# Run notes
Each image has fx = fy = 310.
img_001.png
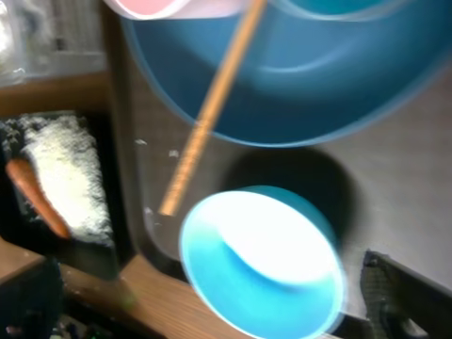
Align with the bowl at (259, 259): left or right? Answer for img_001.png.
right
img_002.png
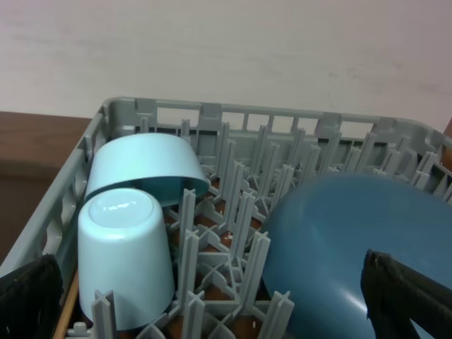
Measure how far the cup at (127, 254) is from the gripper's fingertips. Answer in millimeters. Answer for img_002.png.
114
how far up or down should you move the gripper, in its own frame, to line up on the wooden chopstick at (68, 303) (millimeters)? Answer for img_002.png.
down 122
